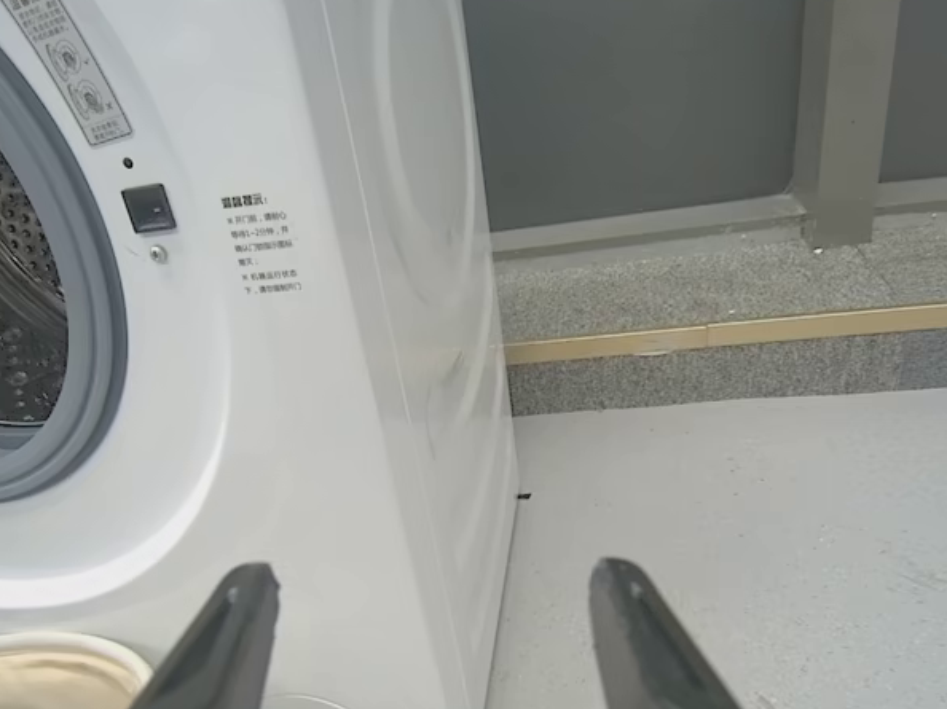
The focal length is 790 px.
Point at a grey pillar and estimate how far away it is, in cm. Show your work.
Pixel: (845, 188)
Opposite edges: (802, 69), (892, 75)
Size in pixels = √((892 − 802)² + (75 − 69)²) = 90 px
True size ≈ 11.3 cm
Depth = focal length × true size / size in pixels = 790 × 11.3 / 90 = 99.2 cm
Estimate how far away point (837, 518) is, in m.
0.85
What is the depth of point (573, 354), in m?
1.07
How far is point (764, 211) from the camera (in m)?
1.20
